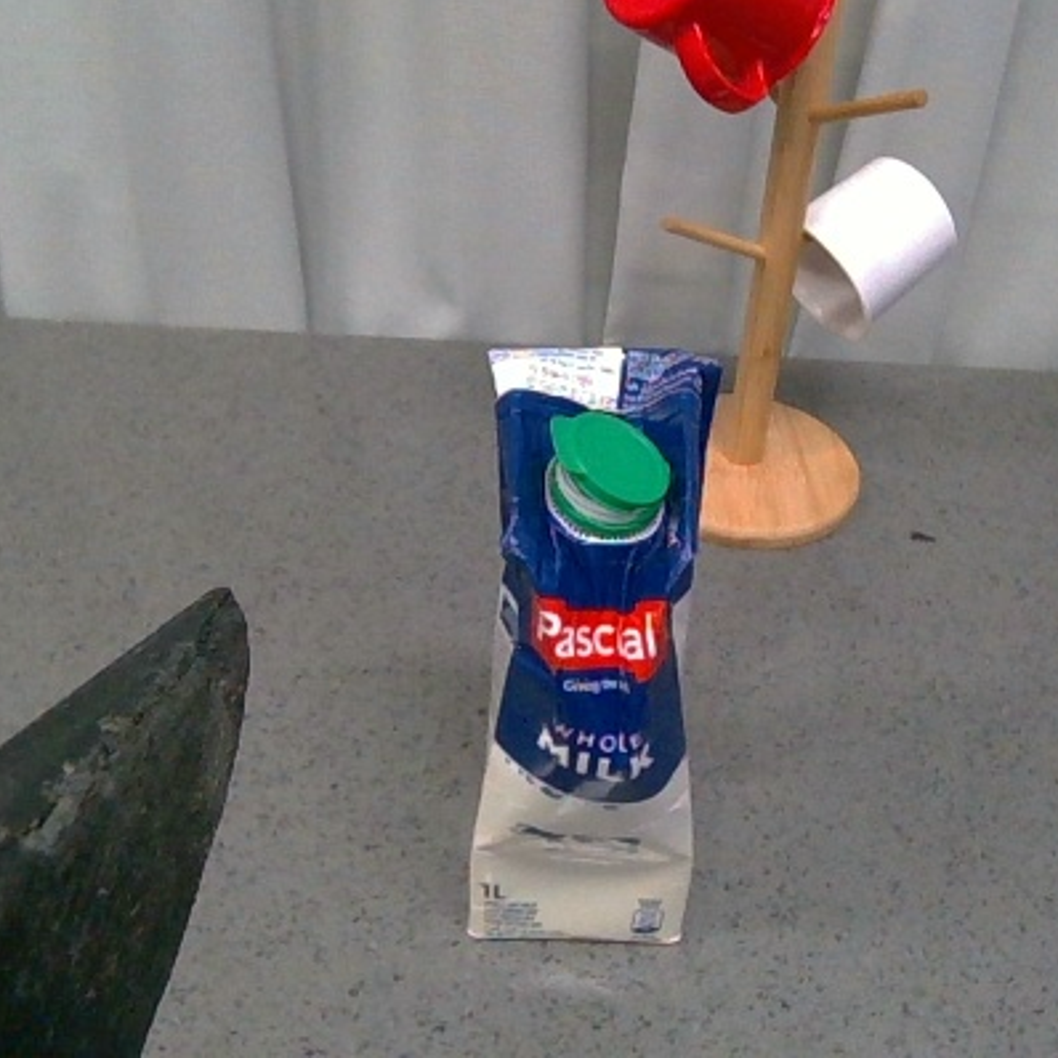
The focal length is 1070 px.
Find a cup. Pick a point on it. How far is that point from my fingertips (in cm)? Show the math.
Where the fingertips would meet: at (692, 630), depth ≈ 10.2 cm
Cup: at (878, 232), depth ≈ 51.1 cm
Forward = object depth - fingertip depth = 51.1 - 10.2 = 40.9 cm
Right of the fingertips ≈ 13.1 cm
Down from the fingertips ≈ -11.7 cm
Straight-line distance = sqrt(forward^2 + right^2 + down^2) = sqrt(40.9^2 + 13.1^2 + (-11.7)^2) = 44.5 cm
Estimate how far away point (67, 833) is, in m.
0.070
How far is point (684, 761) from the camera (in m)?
0.304
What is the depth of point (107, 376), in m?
0.654
